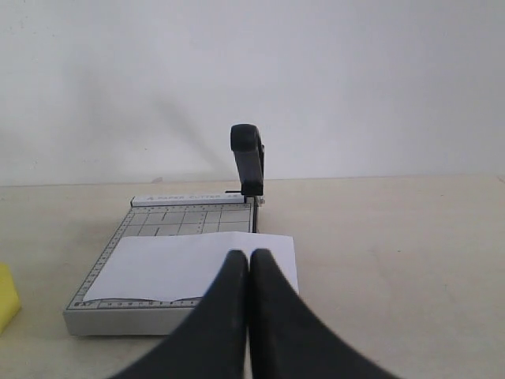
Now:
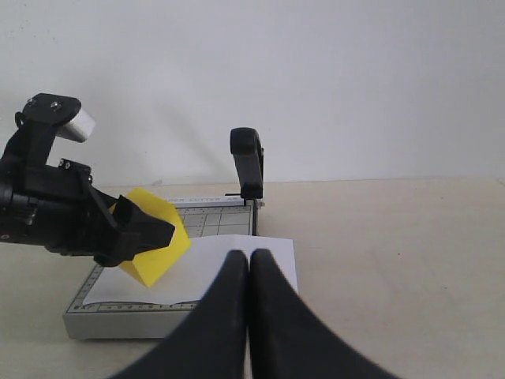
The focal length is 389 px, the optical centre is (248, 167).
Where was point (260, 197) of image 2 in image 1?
[261, 194]
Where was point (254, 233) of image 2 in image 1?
[254, 230]
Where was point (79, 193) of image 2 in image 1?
moved
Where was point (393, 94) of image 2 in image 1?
[394, 91]
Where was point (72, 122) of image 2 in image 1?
moved
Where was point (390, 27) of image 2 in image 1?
[391, 24]
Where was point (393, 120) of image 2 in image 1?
[393, 117]
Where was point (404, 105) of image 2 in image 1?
[405, 102]
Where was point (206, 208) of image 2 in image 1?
[206, 205]
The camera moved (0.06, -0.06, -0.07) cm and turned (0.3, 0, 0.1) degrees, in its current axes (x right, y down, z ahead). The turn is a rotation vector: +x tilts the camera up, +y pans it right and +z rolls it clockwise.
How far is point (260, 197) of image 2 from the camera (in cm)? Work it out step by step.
Same point in image 1: (261, 194)
Lens distortion: small
Corrected for the turn = (261, 194) rotated by (-0.3, 0, -0.1) degrees = (261, 196)
Disparity in x = 261 − 260 = 1 px, too small to triangulate
Depth ≈ 35.0 cm
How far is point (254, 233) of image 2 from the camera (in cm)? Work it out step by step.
Same point in image 1: (254, 230)
Lens distortion: small
Corrected for the turn = (254, 230) rotated by (-0.3, 0, -0.1) degrees = (254, 232)
Disparity in y = 232 − 233 = -1 px, too small to triangulate
Depth ≈ 48.7 cm
